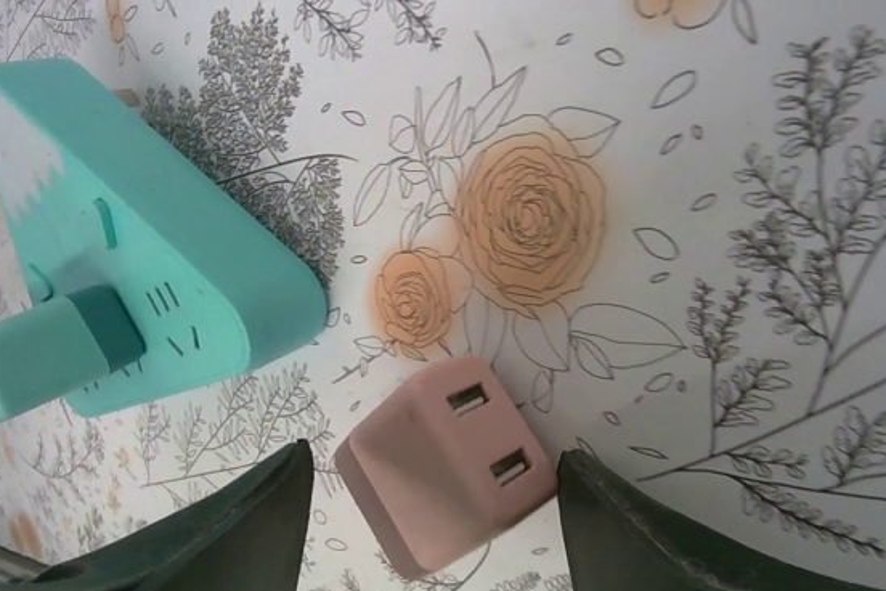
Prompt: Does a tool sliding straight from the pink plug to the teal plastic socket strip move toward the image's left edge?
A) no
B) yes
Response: B)

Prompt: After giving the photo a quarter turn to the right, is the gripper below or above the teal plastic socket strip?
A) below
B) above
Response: A)

